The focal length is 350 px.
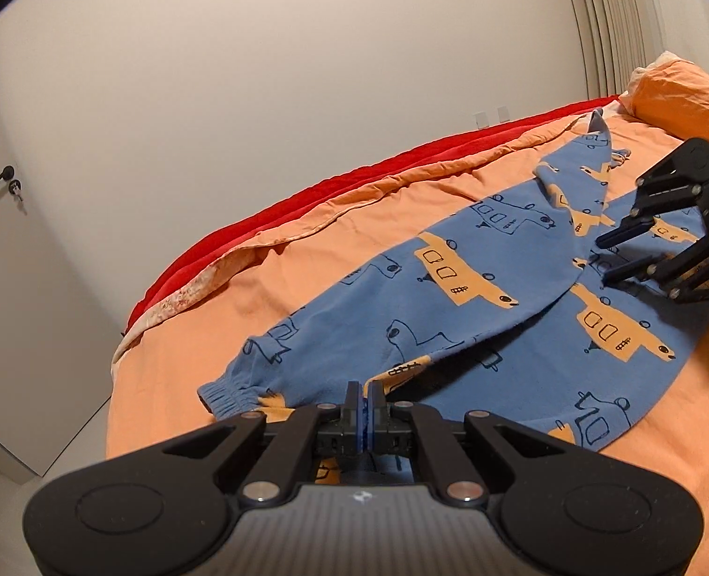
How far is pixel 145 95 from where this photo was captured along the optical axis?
95.7 centimetres

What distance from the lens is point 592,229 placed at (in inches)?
11.11

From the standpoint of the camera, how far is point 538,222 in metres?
0.280

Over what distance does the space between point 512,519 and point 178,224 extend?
1407mm

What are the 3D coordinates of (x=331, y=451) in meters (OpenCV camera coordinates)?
(-0.007, 0.048, 0.097)

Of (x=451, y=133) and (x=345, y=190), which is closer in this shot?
(x=345, y=190)

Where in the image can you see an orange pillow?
(679, 98)

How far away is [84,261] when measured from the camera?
1.096 meters

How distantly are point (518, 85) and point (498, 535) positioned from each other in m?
2.124

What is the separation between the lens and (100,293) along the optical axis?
1.179 meters

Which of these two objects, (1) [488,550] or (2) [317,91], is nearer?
(1) [488,550]

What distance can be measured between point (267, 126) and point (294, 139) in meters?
0.120

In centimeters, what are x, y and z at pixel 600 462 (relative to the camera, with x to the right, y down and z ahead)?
(5.5, 3.8, 5.7)

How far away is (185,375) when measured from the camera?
30.0 centimetres

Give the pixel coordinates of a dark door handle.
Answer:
[4, 175]

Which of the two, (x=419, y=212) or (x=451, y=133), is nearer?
(x=419, y=212)

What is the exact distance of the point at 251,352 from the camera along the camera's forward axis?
0.773 ft

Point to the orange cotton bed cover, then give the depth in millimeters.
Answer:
[360,206], 475 millimeters

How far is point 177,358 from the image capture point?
32.4cm

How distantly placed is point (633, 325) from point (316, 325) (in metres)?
0.231

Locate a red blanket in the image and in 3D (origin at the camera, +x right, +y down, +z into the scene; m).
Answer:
(313, 192), at (-0.066, -0.154, 0.551)
